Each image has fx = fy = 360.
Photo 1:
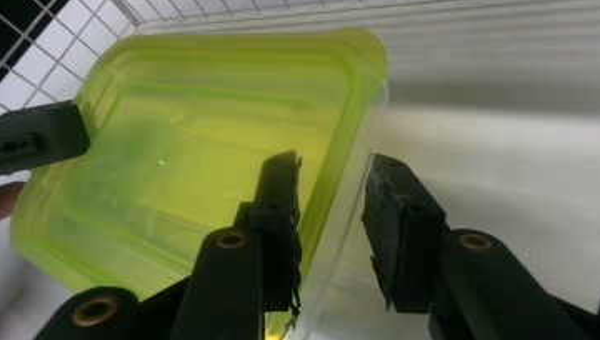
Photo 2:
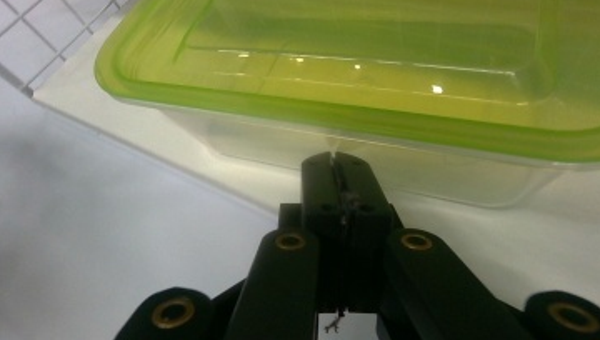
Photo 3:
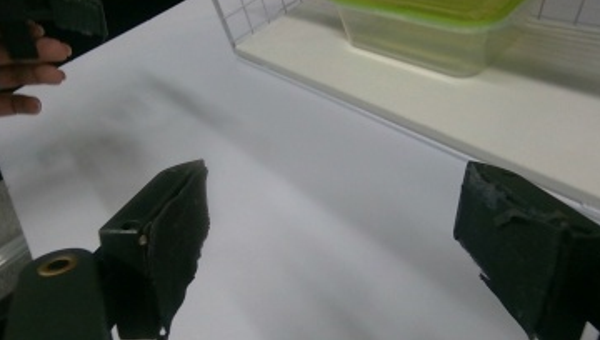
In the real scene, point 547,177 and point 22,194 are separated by 40.7cm, point to point.
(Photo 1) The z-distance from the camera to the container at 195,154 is 17.8cm.
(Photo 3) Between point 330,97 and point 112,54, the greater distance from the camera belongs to point 112,54.
